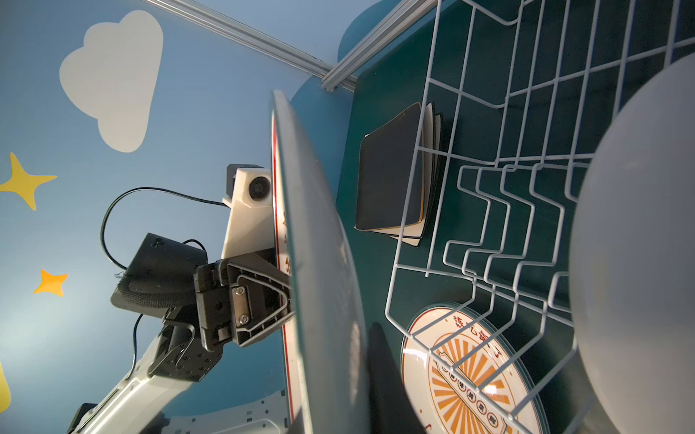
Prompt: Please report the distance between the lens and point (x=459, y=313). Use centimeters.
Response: Close to 31.9 centimeters.

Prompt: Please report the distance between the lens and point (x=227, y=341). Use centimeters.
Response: Close to 19.8 centimeters.

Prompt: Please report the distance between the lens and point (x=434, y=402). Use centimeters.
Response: Close to 33.5 centimeters.

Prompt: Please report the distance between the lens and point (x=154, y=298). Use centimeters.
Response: Close to 22.7 centimeters.

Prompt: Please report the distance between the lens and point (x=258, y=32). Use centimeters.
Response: Close to 66.4 centimeters.

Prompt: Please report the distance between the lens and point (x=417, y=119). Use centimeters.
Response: Close to 41.7 centimeters.

